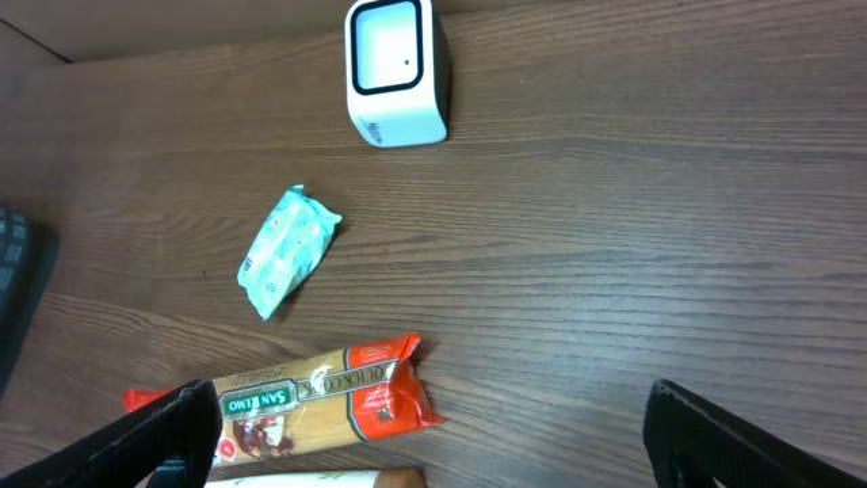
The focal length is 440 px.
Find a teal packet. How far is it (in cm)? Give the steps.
Pixel: (293, 237)
Edges: (249, 300), (319, 204)
Size in pixels = √((319 - 249)² + (300 - 204)²) = 119 px
Physical size ≈ 12.2 cm
Distance = focal length × physical size / size in pixels = 440 × 12.2 / 119 = 45.1 cm
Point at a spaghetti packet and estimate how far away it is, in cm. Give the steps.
Pixel: (339, 399)
Edges: (308, 359), (329, 448)
Size in pixels = √((329 - 308)² + (448 - 359)²) = 91 px
Physical size ≈ 7.4 cm
Distance = focal length × physical size / size in pixels = 440 × 7.4 / 91 = 35.8 cm
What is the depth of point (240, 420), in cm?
38.2
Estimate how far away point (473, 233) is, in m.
0.402
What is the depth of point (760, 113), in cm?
34.4
